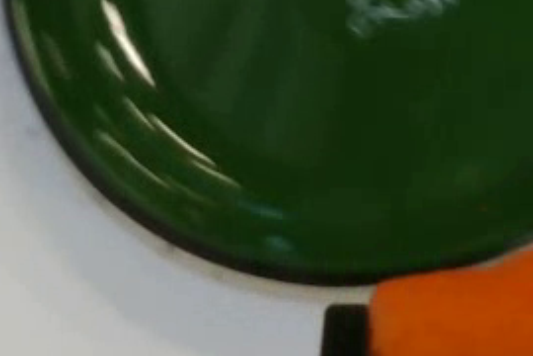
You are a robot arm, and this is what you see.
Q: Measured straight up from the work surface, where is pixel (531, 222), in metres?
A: Approximately 0.021 m.
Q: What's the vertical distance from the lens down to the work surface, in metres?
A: Approximately 0.353 m.
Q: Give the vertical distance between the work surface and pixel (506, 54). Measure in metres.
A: Approximately 0.000 m.
